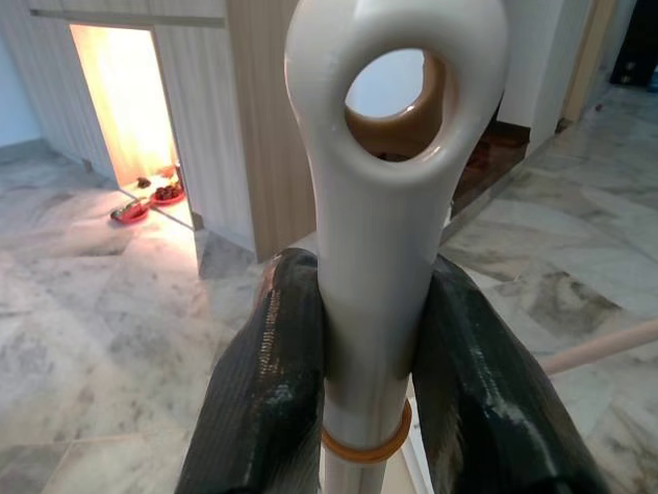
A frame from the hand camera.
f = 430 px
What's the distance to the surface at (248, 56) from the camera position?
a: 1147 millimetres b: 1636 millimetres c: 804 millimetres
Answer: a
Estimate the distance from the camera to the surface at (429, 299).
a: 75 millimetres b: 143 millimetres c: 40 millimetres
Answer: a
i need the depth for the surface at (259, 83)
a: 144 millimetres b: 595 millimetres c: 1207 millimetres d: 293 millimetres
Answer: c
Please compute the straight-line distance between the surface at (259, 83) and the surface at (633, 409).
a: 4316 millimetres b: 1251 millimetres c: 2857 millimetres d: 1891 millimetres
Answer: b
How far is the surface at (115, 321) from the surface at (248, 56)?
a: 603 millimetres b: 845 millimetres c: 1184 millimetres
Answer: b
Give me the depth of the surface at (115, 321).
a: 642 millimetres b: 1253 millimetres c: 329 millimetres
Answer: b
